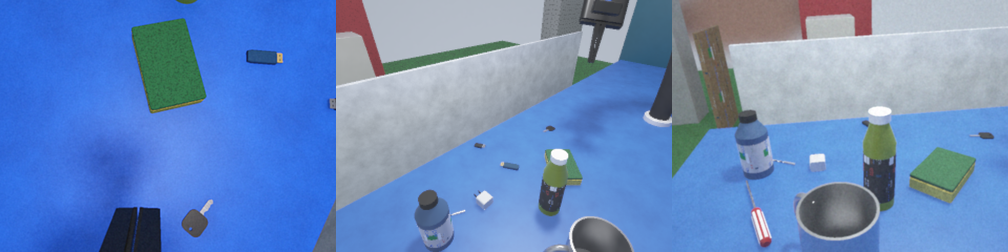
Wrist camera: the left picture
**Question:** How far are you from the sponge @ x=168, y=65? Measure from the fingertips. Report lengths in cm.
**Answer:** 26.6 centimeters

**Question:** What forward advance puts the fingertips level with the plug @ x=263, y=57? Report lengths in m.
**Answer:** 0.307 meters

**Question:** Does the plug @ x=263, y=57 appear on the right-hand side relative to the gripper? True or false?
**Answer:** true

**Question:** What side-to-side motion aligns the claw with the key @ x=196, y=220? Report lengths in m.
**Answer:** 0.045 meters to the right

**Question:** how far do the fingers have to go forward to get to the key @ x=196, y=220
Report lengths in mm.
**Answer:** 197 millimeters

